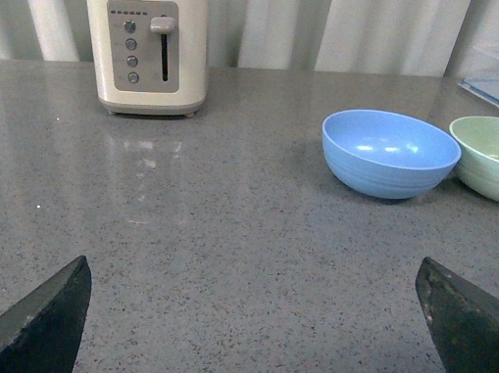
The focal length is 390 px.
What lateral offset do the fingertips have to make up to be aligned with the green bowl at (491, 165), in cm?
Answer:
right by 25.4 cm
To get my fingers lined up with the blue bowl at (391, 156), which way and how far do I move sideways, in cm?
Answer:
right by 19.2 cm
Tell me the distance from the viewpoint to the green bowl at (491, 165). (in cm)
Answer:
36.5 cm
What is the projected distance from the fingertips to the blue bowl at (391, 156) along the approach direction, in cm?
Answer:
32.0 cm
